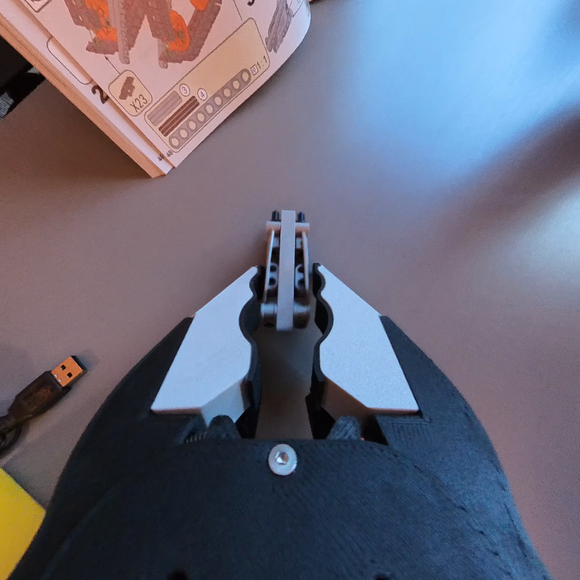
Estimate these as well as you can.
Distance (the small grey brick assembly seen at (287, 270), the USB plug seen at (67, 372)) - 13.8 cm.
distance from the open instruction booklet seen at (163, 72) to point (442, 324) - 22.4 cm.
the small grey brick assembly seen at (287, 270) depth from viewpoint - 12.2 cm.
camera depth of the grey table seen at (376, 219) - 16.2 cm.
